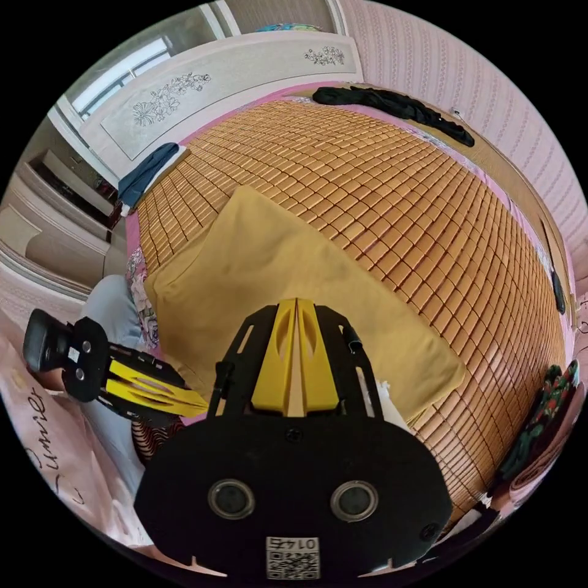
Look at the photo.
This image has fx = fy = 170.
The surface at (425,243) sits 20 cm from the camera.
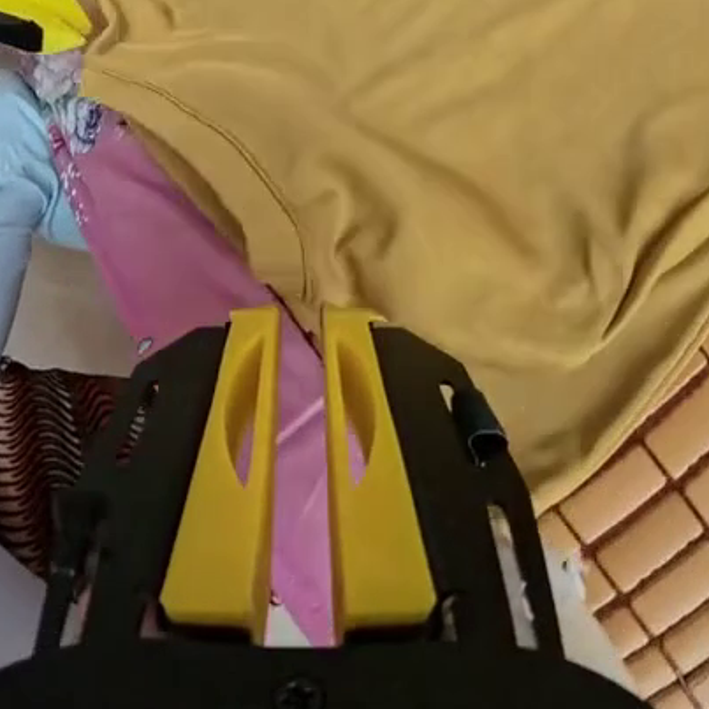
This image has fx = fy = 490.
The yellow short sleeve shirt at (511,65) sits 18 cm from the camera.
